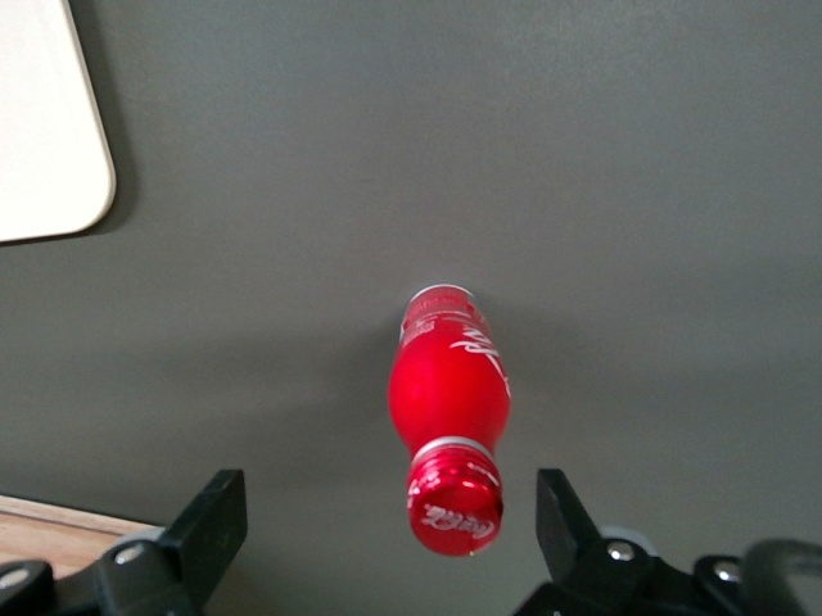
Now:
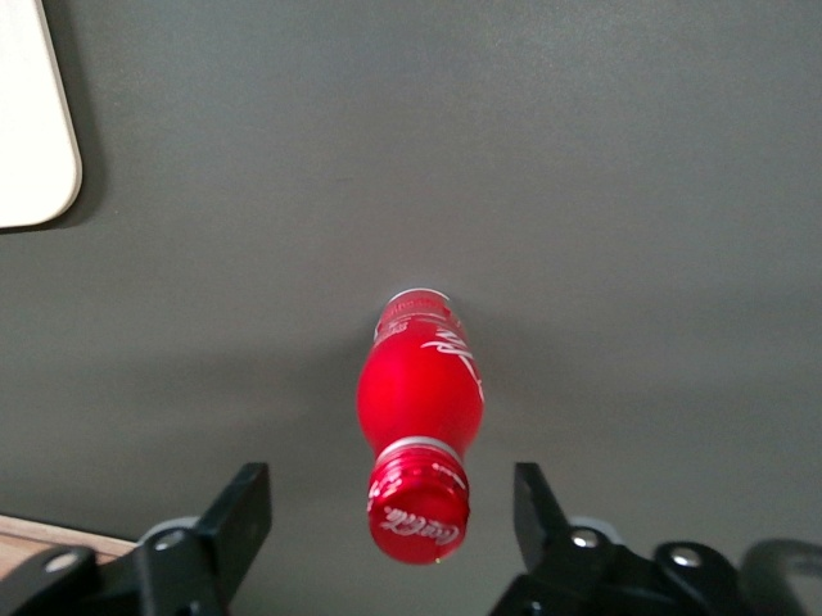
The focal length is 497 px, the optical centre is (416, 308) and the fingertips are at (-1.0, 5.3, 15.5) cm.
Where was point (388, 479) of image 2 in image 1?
[427, 479]
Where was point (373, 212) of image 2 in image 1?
[395, 211]
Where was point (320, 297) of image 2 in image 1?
[346, 294]
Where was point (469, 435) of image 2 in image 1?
[498, 431]
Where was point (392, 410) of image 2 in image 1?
[425, 410]
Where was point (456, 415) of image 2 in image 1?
[486, 413]
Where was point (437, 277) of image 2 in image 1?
[459, 273]
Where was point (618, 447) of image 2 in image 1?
[640, 436]
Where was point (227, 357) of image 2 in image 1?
[256, 351]
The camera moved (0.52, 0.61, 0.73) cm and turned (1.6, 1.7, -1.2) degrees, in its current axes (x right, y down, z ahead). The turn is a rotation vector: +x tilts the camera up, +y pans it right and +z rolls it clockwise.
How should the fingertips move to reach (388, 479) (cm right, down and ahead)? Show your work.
Match in image 1: (427, 479)
Lens distortion: small
Without the rotation = (427, 479) rotated by (-1.6, -1.7, 1.2) degrees = (409, 495)
Shift in x = 409 - 388 = 21 px
Pixels from centre = 409 - 416 = -7 px
Depth = (focal length × move right - pixels from centre × move ahead) / shift = (497 × 0.52 - (-7) × 0.73) / 21 = (258.44 - (-5.11)) / 21 = 263.55 / 21 = 12.6 cm
Right of the camera = (x - centre x) × depth / focal length = (388 - 416) × 12.6 / 497 = -0.7 cm
Down from the camera = (y - centre y) × depth / focal length = (479 - 308) × 12.6 / 497 = 4.3 cm
From the fingertips = (right, down, depth) - fingertips = (-0.7, 4.3, 12.6) - (-1.0, 5.3, 15.5) = (0.3, -1.0, -2.9) cm
Between the fingers? maybe
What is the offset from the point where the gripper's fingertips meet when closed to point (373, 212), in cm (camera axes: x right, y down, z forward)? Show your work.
Match in image 1: (395, 211)
Lens distortion: small
Without the rotation = (395, 211) rotated by (-1.6, -1.7, 1.2) degrees = (382, 225)
Shift in y = 225 - 212 = 13 px
Pixels from centre = 225 - 308 = -83 px
Depth = (focal length × move down - pixels from centre × move ahead) / shift = (497 × 0.61 - (-83) × 0.73) / 13 = (303.17 - (-60.59)) / 13 = 363.76 / 13 = 28.0 cm
Right of the camera = (x - centre x) × depth / focal length = (373 - 416) × 28.0 / 497 = -2.4 cm
Down from the camera = (y - centre y) × depth / focal length = (212 - 308) × 28.0 / 497 = -5.4 cm
From the fingertips = (right, down, depth) - fingertips = (-2.4, -5.4, 28.0) - (-1.0, 5.3, 15.5) = (-1.4, -10.7, 12.5) cm
Between the fingers? no
